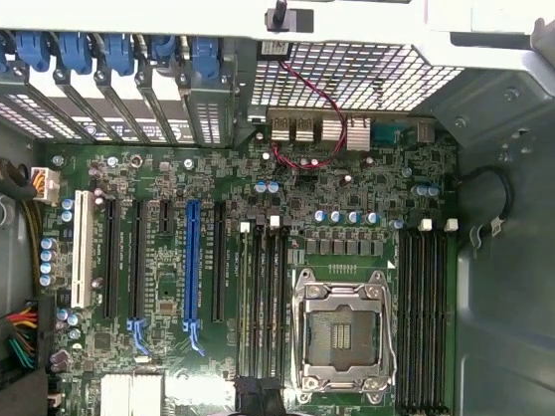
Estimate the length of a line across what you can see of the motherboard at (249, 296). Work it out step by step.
Real size ≈ 31.0 cm
Edge pixels: (57, 300), (455, 292)
Size in pixels = √((455 - 57)² + (300 - 292)²) = 398 px
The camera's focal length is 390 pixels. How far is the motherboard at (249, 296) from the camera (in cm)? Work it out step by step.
Distance from the camera = focal length · real size / size in pixels = 390 · 31.0 / 398 = 30.4 cm
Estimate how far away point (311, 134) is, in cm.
29.3
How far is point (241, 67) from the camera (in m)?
0.214
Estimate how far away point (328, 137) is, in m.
0.280
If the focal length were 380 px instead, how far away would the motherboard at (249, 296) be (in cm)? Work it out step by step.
Distance from the camera = focal length · real size / size in pixels = 380 · 31.0 / 398 = 29.6 cm
